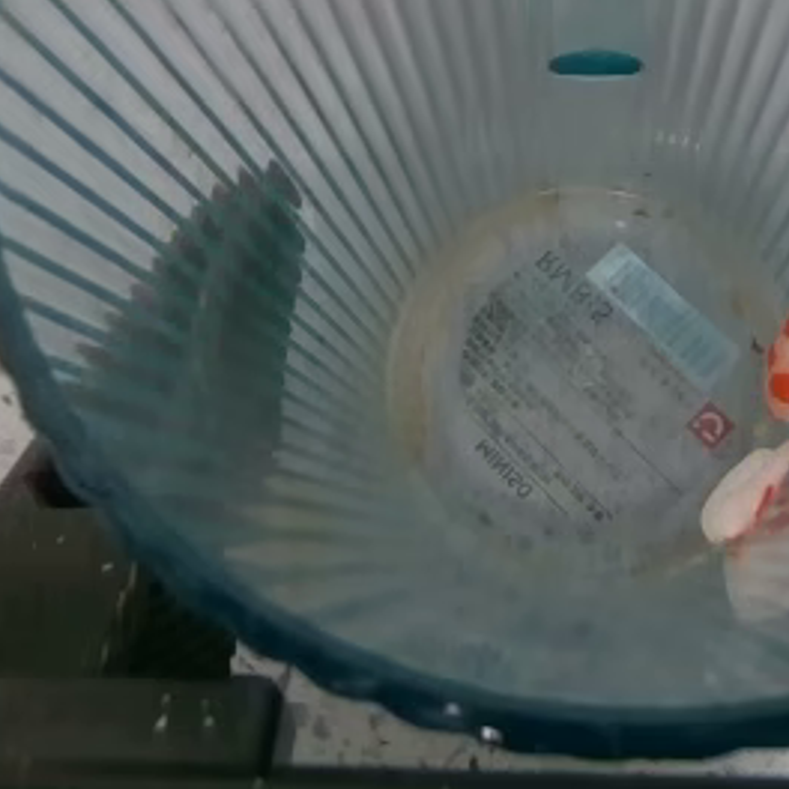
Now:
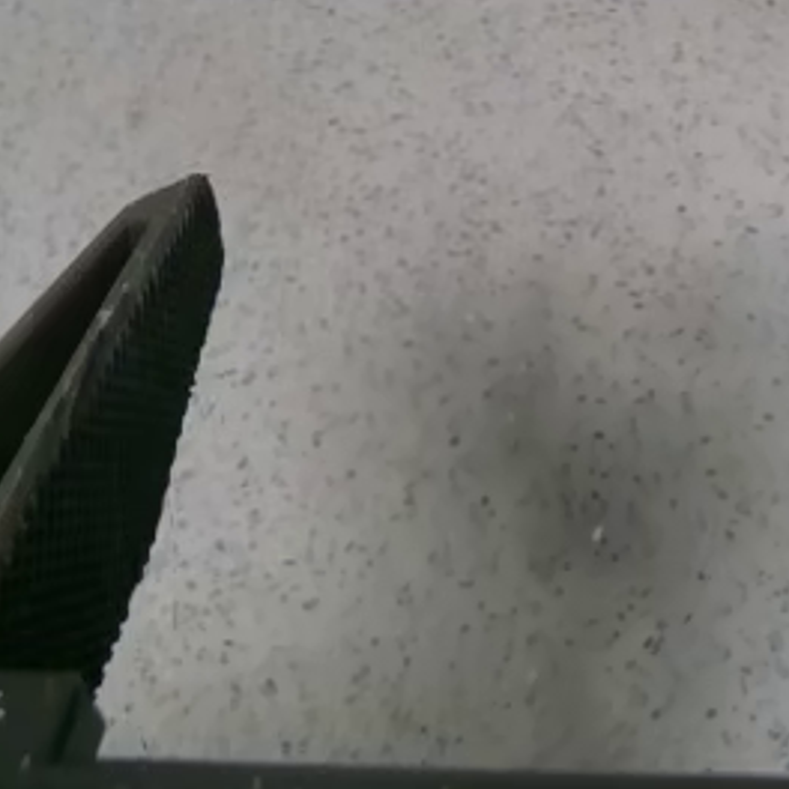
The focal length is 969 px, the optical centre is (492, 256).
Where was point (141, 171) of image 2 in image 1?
out of view
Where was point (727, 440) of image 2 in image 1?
out of view
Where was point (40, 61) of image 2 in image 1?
out of view
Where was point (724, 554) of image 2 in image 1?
out of view
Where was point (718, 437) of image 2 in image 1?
out of view
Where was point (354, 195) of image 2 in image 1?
out of view
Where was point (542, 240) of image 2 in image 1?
out of view
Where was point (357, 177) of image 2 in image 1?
out of view
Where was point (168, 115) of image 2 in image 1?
out of view
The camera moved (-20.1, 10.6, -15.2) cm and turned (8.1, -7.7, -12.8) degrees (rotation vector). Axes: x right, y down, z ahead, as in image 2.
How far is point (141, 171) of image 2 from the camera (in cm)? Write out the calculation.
Match in image 1: out of view, so can't triangulate
Estimated depth: about 41.5 cm
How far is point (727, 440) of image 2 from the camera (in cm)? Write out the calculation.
Match in image 1: out of view, so can't triangulate
Estimated depth: about 31.3 cm
